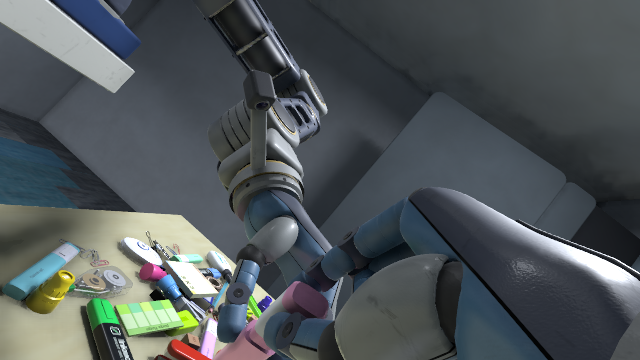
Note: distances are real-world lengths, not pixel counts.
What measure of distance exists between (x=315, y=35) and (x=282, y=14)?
1.245ft

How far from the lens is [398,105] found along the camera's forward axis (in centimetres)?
300.2

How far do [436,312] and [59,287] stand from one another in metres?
0.36

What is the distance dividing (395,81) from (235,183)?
118.32 inches

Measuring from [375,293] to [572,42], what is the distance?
2.16 meters

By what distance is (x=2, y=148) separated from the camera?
2.14m

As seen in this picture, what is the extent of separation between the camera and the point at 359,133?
9.741ft

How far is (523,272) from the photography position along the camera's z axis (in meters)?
0.06

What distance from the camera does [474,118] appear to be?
2.01 metres

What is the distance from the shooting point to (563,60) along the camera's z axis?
1.79 meters

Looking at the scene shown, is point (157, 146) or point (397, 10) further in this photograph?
point (157, 146)

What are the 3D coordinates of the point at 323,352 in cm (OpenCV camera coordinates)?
(0.1, 4.9, 9.3)

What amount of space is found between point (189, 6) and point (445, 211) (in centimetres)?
369.9

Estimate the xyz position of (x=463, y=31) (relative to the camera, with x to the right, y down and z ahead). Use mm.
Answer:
(921, -954, 2116)

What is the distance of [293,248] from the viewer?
0.24 metres

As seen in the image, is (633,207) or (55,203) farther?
(633,207)

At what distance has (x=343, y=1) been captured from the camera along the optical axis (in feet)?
9.06

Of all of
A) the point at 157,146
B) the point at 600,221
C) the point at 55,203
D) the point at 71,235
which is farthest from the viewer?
the point at 157,146

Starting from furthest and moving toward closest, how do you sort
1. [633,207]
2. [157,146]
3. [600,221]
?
[157,146] → [633,207] → [600,221]

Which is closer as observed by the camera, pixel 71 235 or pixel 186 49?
pixel 71 235

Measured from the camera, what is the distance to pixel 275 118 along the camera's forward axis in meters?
0.31

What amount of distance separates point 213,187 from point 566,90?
2.65 meters

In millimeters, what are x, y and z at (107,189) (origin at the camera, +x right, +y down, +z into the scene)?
(-1830, 82, 2839)
